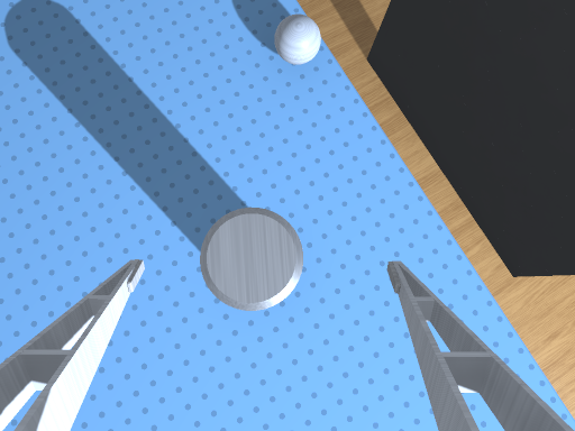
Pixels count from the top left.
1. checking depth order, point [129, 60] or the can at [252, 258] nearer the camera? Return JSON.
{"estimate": "can at [252, 258]"}
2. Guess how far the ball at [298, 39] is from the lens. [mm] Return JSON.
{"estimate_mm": 334}
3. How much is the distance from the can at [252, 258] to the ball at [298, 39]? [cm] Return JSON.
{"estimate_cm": 21.0}
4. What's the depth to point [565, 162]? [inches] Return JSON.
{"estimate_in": 26.3}
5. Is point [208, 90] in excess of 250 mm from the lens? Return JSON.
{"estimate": true}
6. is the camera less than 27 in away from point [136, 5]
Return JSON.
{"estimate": true}
